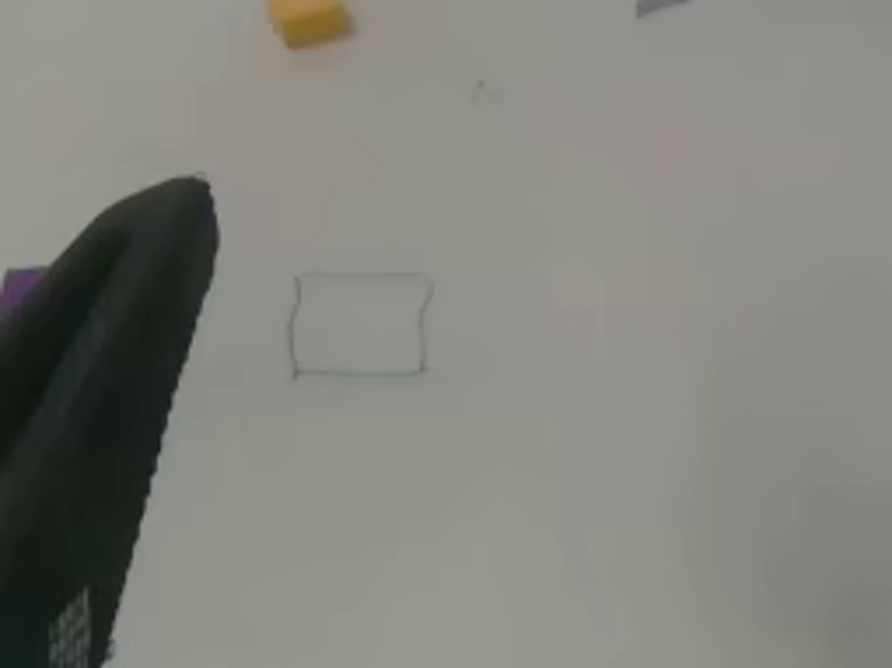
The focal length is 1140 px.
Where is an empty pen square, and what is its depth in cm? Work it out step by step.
Pixel: (365, 327)
Edges: (288, 325), (421, 325)
Apparent size = 421 - 288 = 133 px
Actual size ≈ 4.8 cm
Depth = focal length × actual size / apparent size = 1140 × 4.8 / 133 = 41.1 cm
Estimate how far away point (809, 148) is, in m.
0.473
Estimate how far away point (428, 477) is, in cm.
36.5
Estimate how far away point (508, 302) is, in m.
0.417
